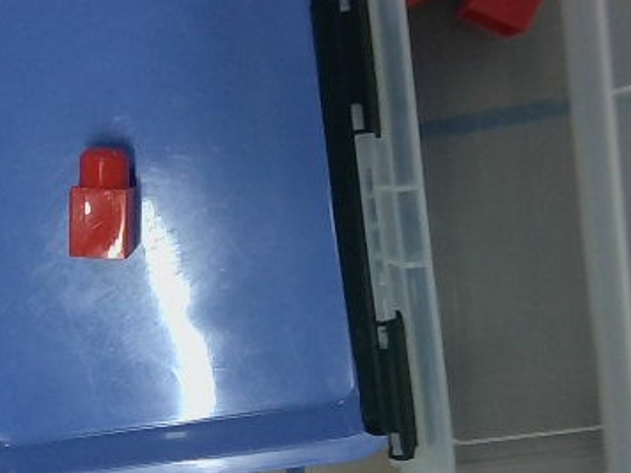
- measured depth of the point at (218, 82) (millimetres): 444
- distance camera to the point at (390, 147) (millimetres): 289
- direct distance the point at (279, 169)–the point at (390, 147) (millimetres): 170
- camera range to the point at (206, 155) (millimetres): 448
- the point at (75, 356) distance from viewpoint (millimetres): 453
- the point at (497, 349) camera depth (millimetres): 476
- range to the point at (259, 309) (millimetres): 460
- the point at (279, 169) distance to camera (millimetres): 452
